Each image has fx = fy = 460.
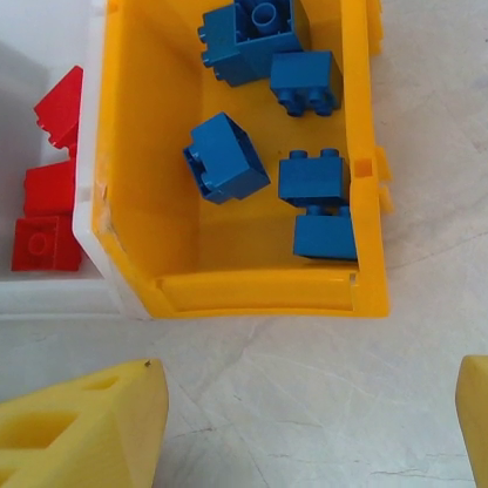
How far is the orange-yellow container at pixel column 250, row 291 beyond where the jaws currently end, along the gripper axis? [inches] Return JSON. {"value_in": 4.1}
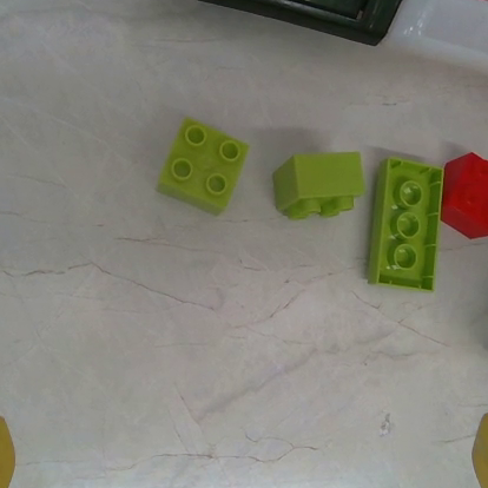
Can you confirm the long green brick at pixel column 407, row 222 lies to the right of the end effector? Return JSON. {"value": true}
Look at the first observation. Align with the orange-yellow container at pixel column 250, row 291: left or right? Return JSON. {"value": "left"}
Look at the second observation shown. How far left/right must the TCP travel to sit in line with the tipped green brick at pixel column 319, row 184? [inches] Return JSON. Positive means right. {"right_in": 1.3}
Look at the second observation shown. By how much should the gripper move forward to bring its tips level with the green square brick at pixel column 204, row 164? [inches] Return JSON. {"value_in": 5.2}
